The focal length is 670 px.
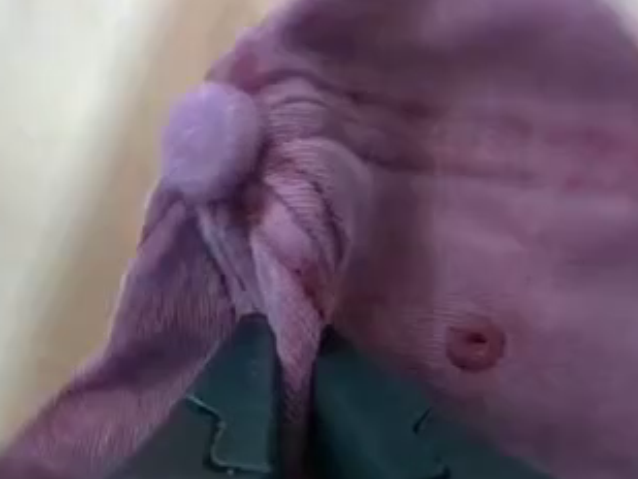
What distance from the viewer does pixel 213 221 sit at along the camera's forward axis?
4.52 inches

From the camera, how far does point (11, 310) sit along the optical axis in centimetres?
15.1

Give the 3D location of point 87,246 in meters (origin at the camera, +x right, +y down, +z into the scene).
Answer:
(-0.056, 0.002, 0.156)

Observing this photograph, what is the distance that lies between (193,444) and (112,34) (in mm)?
130

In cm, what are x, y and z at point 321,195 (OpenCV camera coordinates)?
(0.0, -0.7, 11.3)

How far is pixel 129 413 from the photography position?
0.396 ft

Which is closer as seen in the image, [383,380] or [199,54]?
[383,380]

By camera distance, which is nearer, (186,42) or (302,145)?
(302,145)

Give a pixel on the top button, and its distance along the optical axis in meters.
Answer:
(209, 139), 0.113 meters

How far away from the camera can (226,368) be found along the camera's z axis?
85 mm

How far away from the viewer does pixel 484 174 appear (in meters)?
0.142

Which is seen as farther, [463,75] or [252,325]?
[463,75]

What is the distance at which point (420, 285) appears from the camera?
130mm

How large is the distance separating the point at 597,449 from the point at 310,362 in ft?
0.251

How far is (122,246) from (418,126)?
0.074m

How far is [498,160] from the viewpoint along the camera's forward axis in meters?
0.143

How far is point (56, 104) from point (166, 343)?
76 mm

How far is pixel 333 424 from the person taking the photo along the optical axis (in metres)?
0.078
